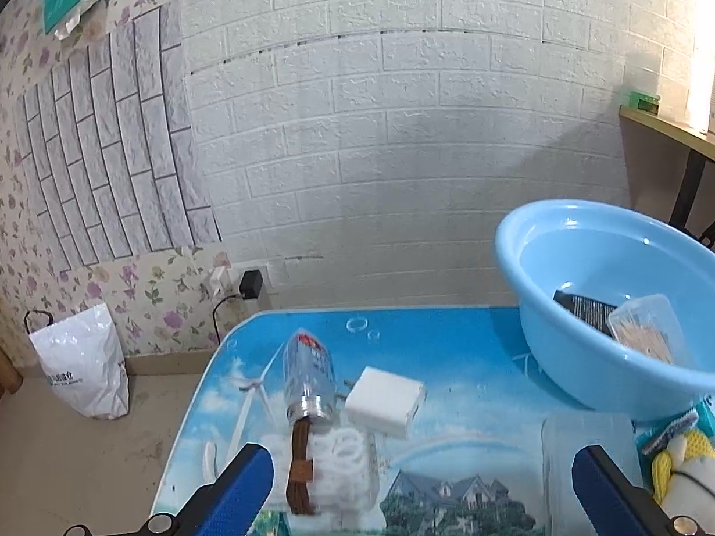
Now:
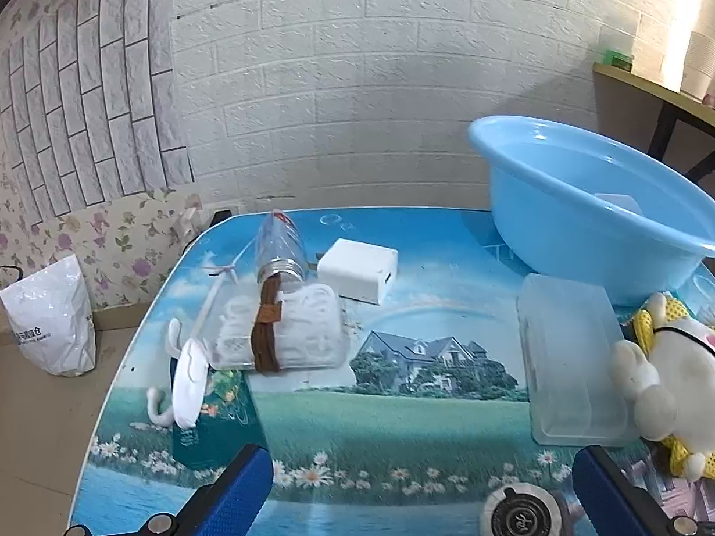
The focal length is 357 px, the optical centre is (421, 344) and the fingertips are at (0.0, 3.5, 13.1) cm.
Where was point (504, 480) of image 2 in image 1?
out of view
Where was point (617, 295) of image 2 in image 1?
[641, 412]
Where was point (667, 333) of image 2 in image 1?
[682, 479]
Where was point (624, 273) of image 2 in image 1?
[649, 403]
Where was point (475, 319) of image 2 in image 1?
[500, 453]
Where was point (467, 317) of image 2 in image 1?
[491, 451]
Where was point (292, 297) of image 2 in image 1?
[322, 441]
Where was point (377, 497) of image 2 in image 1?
out of view
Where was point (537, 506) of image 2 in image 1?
out of view
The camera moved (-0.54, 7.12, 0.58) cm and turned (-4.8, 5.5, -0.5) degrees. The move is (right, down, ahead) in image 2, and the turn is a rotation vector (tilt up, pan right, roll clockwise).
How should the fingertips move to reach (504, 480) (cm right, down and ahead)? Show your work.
Match in image 1: out of view, so can't triangulate
Depth by eye ≈ 16.1 cm
Right of the camera ≈ 4.0 cm
Down from the camera ≈ 6.6 cm
From the fingertips = (right, down, depth) − fingertips = (4.0, 6.6, 16.1) − (0.0, 3.5, 13.1) = (4.0, 3.1, 3.0) cm
Between the fingers? no
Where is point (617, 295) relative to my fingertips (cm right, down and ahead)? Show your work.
Match in image 1: (641, 412)
Lens distortion: too large to triangulate
Depth by eye ≈ 22.9 cm
Right of the camera ≈ 14.2 cm
Down from the camera ≈ -3.5 cm
From the fingertips = (right, down, depth) − fingertips = (14.2, -3.5, 22.9) − (0.0, 3.5, 13.1) = (14.2, -7.0, 9.8) cm
Between the fingers? no
